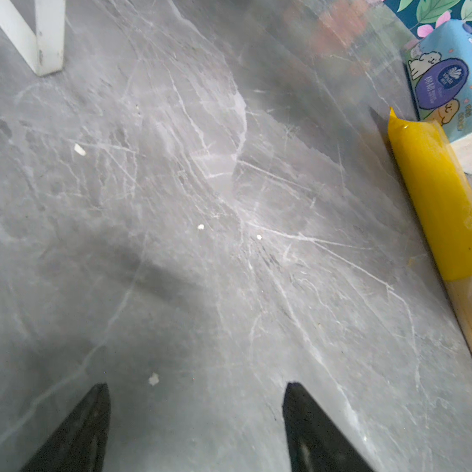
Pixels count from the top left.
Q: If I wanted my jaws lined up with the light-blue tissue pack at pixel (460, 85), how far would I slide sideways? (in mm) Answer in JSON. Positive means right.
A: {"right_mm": 276}
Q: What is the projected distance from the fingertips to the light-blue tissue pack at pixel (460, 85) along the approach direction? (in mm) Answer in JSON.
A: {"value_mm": 266}
